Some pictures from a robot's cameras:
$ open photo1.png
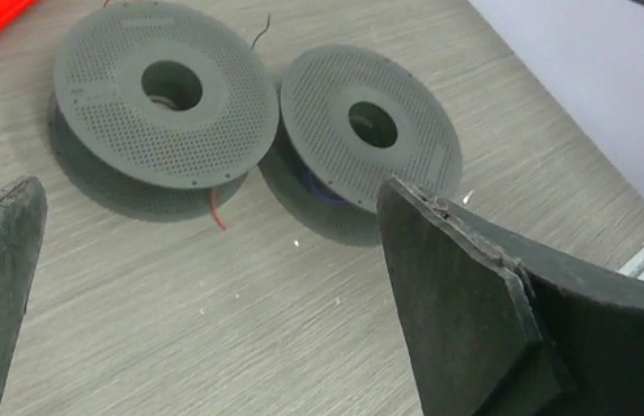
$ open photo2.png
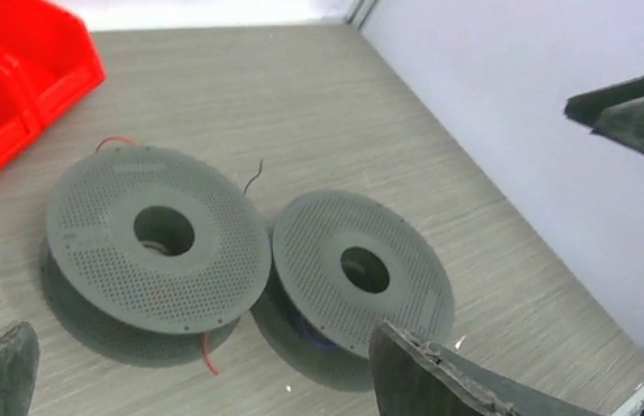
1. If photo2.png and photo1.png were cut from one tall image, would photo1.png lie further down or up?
Down.
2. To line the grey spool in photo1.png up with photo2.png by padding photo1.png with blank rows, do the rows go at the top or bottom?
Top.
